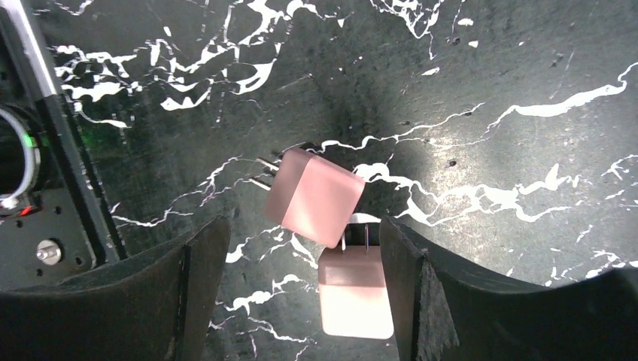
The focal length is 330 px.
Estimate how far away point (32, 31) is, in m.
0.221
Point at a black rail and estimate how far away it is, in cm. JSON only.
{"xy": [78, 179], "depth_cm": 23.2}
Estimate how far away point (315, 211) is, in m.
0.169
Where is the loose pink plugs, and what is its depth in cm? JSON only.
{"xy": [314, 197], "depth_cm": 16.7}
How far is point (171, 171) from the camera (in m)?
0.217
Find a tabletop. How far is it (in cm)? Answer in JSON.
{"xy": [527, 90], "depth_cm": 16.6}
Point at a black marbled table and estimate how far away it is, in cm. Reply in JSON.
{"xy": [489, 113], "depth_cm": 17.1}
